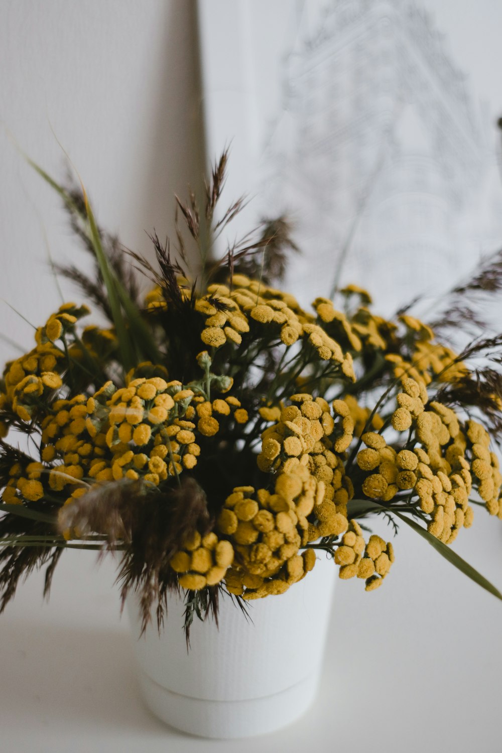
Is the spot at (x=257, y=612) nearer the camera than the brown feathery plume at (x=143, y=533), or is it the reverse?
The brown feathery plume at (x=143, y=533).
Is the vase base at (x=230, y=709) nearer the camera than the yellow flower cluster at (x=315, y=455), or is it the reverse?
The yellow flower cluster.
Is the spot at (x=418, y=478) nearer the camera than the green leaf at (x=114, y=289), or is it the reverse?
The spot at (x=418, y=478).
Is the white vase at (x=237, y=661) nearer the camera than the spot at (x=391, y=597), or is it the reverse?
The white vase at (x=237, y=661).
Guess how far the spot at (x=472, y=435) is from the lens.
I'd say 47.1 cm.
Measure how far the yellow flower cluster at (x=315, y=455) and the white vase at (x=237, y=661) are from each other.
Looks like 14.6 cm.
